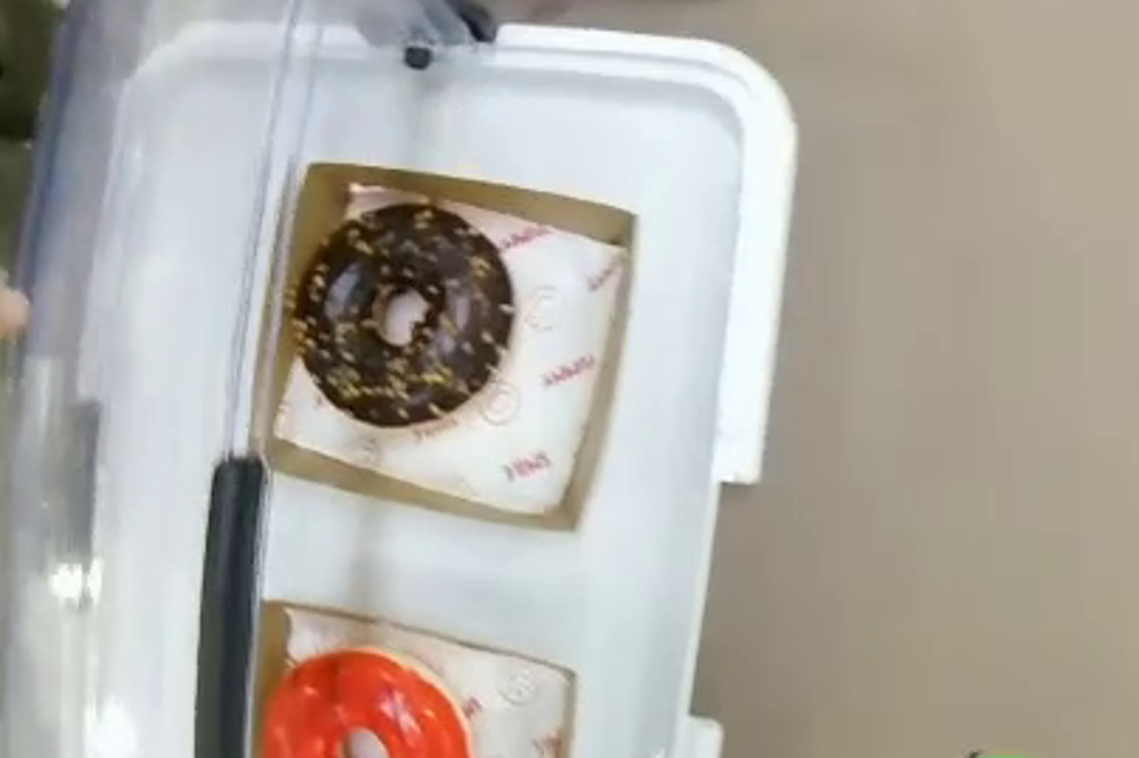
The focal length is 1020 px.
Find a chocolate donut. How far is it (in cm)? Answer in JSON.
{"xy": [393, 252], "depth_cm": 40.2}
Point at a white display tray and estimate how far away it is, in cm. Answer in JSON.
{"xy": [666, 131], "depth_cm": 41.4}
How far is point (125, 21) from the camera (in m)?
0.269
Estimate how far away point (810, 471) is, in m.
0.426
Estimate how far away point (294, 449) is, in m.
0.429
